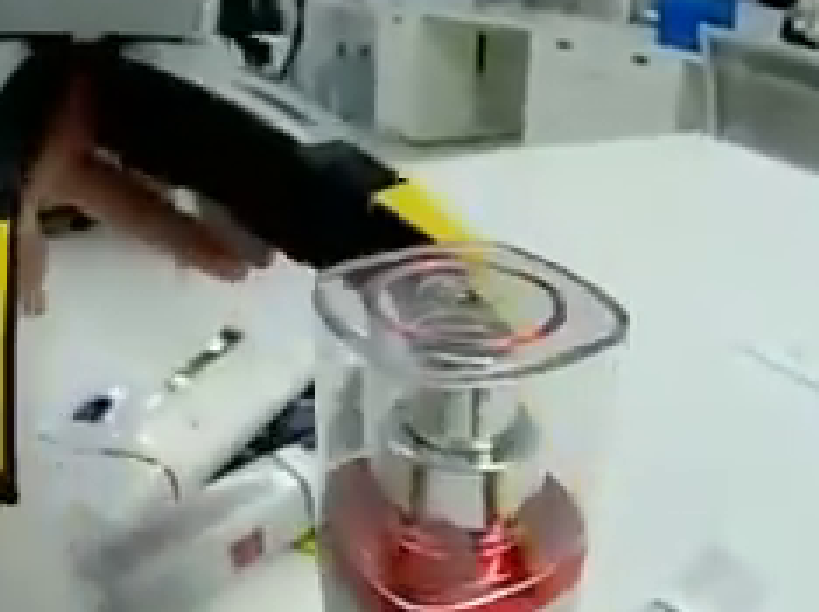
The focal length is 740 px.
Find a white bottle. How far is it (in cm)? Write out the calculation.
Location: (246, 515)
Edges: (190, 499), (232, 575)
Apparent span = sqrt((232 - 190)**2 + (575 - 499)**2) = 87 px
Actual span ~ 3.3 cm
Distance from the camera = focal length * actual span / apparent span = 740 * 3.3 / 87 = 28.1 cm
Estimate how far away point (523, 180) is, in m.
0.742
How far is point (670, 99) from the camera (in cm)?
225.0
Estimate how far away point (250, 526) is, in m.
0.268
